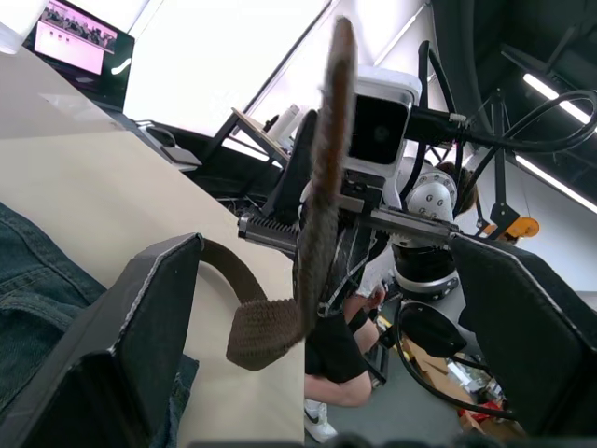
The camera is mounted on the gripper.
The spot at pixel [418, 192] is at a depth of 30.4 centimeters.
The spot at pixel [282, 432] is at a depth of 30.7 centimeters.
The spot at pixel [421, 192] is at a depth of 30.4 centimeters.
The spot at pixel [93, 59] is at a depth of 97.4 centimeters.
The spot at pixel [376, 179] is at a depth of 20.5 centimeters.
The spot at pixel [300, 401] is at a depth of 36.4 centimeters.
